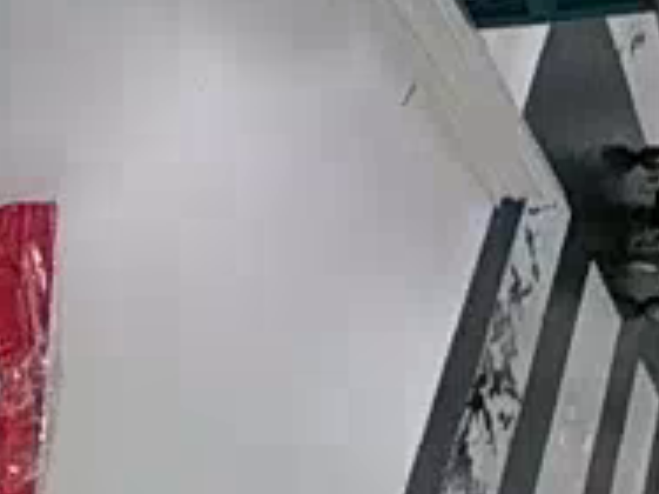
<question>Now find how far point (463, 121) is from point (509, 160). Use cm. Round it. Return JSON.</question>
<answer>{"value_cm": 5}</answer>
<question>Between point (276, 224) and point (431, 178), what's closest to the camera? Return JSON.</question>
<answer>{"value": "point (276, 224)"}</answer>
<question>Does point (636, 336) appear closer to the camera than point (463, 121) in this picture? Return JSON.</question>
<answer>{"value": false}</answer>
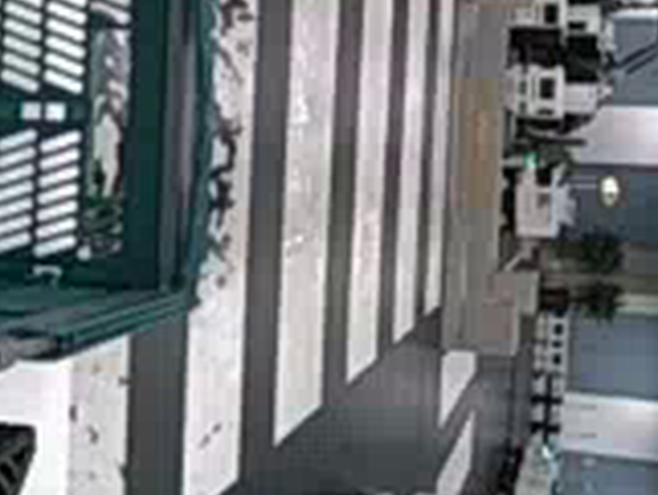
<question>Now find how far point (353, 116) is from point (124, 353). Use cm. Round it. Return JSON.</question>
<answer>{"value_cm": 203}</answer>
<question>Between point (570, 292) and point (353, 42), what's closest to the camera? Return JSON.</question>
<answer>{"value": "point (353, 42)"}</answer>
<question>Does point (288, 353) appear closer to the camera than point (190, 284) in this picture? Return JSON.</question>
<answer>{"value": false}</answer>
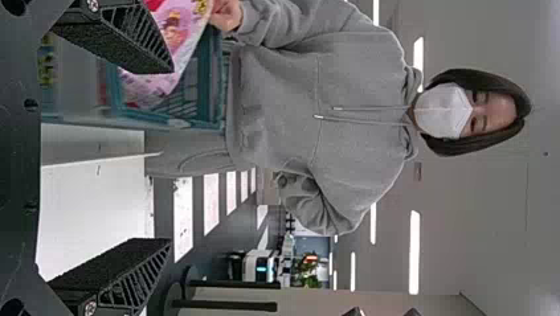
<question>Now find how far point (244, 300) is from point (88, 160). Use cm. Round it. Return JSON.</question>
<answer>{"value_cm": 277}</answer>
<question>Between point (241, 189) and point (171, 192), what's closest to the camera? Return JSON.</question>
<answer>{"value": "point (171, 192)"}</answer>
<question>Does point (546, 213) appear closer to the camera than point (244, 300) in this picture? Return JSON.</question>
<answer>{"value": true}</answer>
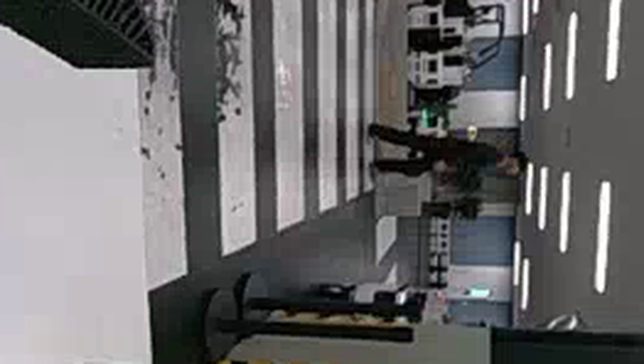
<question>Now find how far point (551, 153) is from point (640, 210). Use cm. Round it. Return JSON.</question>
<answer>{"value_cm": 479}</answer>
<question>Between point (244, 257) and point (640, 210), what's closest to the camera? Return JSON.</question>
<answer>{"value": "point (244, 257)"}</answer>
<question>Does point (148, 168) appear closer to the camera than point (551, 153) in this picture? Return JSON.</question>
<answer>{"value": true}</answer>
